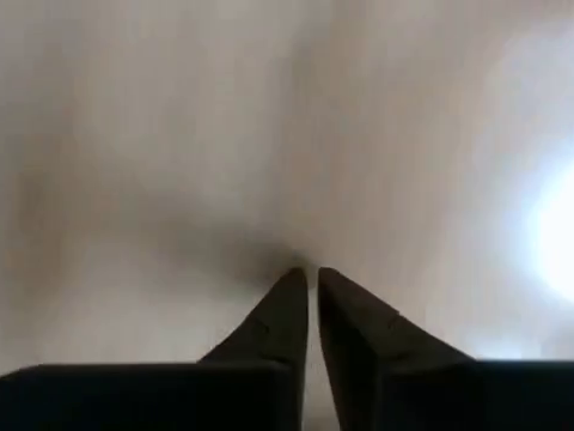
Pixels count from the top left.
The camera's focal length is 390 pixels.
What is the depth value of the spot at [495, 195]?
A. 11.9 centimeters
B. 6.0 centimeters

A

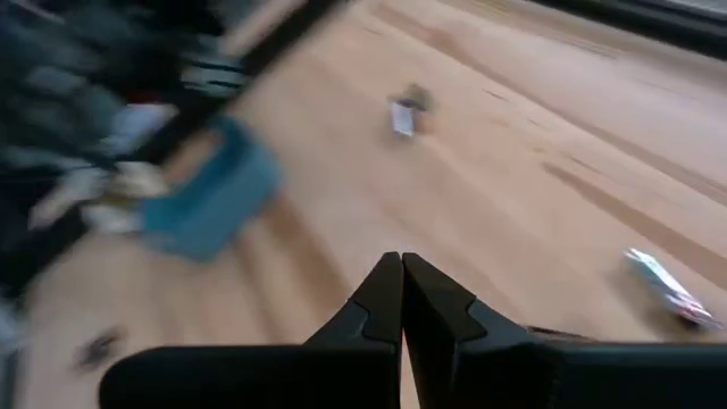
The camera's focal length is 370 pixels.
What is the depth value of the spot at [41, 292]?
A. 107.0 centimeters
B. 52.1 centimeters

B

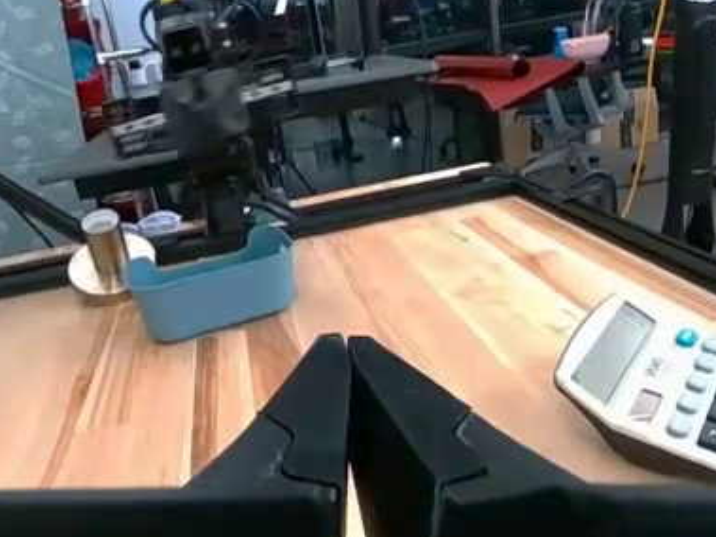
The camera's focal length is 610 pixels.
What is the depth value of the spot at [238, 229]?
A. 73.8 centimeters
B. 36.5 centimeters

A

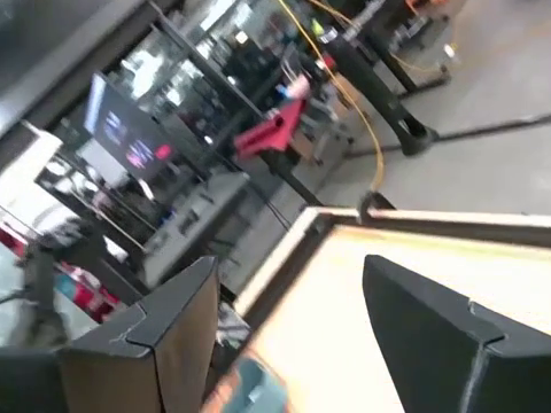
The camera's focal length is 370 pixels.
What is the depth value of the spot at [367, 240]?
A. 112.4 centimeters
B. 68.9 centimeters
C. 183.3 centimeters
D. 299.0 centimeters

B

